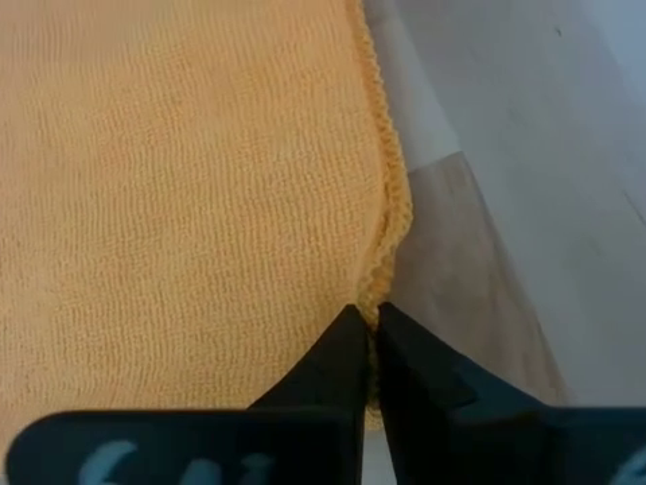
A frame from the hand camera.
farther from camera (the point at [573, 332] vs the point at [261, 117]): point at [261, 117]
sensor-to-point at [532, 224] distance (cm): 11
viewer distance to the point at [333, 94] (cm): 13
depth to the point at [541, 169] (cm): 11
